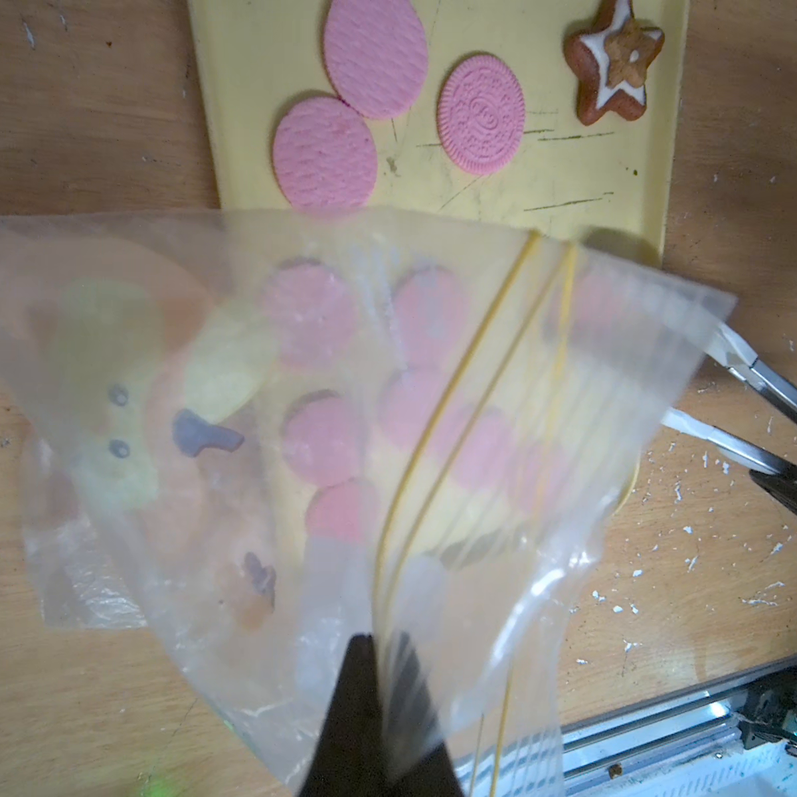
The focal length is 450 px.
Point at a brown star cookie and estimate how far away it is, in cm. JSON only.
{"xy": [611, 54], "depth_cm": 20.7}
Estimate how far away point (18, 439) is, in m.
0.179
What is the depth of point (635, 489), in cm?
30.6
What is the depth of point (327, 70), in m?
0.179
